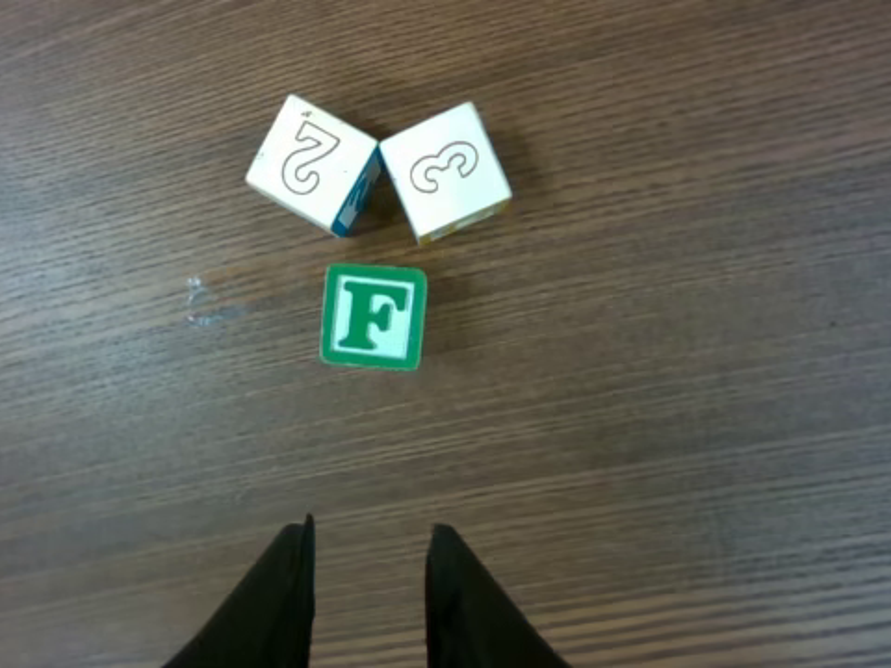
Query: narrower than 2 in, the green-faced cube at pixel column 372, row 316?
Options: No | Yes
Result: Yes
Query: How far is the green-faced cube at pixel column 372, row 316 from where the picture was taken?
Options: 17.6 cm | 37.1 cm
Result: 17.6 cm
